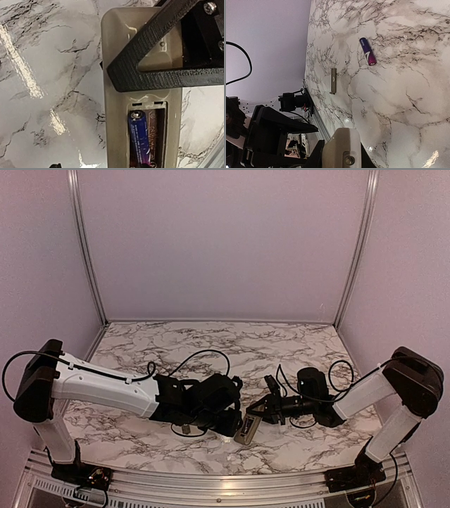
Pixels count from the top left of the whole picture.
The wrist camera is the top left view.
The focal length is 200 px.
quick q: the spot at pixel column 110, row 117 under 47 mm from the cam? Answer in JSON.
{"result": false}

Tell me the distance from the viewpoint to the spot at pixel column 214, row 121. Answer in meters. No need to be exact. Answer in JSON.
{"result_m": 0.24}

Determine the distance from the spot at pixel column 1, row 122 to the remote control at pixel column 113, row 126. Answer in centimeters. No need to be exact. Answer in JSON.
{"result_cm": 10}

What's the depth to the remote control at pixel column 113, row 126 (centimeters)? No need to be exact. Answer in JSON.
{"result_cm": 11}

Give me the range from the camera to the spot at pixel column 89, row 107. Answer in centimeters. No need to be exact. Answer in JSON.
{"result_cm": 18}

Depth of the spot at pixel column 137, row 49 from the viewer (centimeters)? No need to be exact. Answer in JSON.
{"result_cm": 10}

